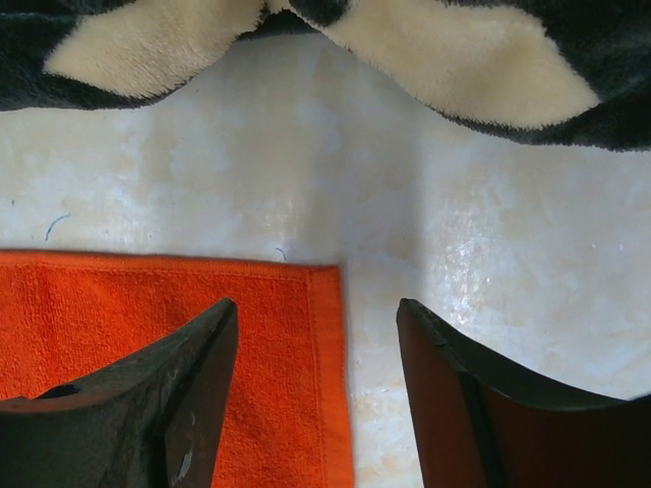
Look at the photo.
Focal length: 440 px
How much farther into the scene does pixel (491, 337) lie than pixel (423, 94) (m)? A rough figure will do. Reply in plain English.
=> From the camera, pixel (491, 337) is more distant than pixel (423, 94) by 0.06 meters.
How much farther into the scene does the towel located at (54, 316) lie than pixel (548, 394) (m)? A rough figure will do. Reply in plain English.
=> From the camera, the towel located at (54, 316) is more distant than pixel (548, 394) by 0.14 meters.
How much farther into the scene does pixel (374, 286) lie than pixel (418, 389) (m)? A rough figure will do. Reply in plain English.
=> From the camera, pixel (374, 286) is more distant than pixel (418, 389) by 0.07 meters.
